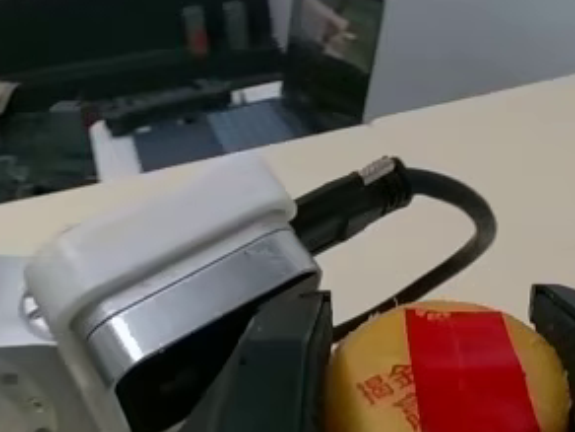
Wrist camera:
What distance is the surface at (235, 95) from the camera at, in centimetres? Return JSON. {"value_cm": 105.6}
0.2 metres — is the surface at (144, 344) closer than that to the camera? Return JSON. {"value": true}
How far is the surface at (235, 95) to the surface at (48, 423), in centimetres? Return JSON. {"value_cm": 86.5}
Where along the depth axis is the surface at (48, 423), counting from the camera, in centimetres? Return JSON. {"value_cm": 21.8}
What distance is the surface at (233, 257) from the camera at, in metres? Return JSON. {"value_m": 0.139}
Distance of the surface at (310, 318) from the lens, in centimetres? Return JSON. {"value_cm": 8.5}
